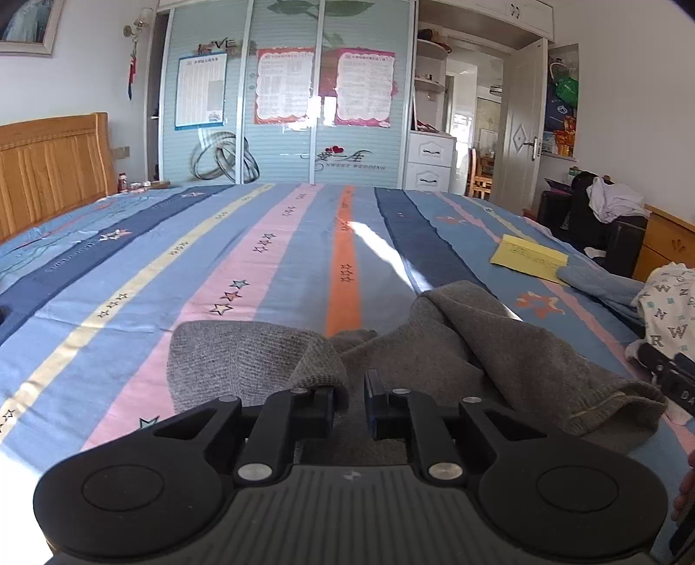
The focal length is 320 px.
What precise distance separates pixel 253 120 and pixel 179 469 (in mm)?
2670

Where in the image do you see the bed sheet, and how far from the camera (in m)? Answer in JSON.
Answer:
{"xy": [269, 261], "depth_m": 0.673}

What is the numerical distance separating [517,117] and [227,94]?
263.9 centimetres

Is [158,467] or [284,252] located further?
[284,252]

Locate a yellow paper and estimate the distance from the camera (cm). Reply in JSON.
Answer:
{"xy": [528, 257], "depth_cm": 77.6}

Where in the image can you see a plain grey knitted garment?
[500, 348]

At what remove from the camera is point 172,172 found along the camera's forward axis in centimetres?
226.7

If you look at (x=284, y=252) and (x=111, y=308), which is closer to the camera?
(x=111, y=308)

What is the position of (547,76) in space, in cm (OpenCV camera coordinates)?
(166.7, -190.8, 188.9)

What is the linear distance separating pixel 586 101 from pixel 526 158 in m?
0.839

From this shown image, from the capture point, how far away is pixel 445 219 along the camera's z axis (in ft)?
3.620

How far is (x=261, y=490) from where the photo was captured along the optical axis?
5.4cm

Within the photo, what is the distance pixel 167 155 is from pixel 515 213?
312.0 centimetres

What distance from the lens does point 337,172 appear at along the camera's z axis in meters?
2.435

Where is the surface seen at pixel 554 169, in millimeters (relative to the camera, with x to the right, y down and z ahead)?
(1765, -1142, 2254)

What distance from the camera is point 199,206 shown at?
3.753 ft

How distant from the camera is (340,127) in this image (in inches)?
88.96

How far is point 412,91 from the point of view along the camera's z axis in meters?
2.137

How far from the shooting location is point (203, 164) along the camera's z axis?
89.94 inches

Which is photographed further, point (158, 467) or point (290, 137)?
point (290, 137)
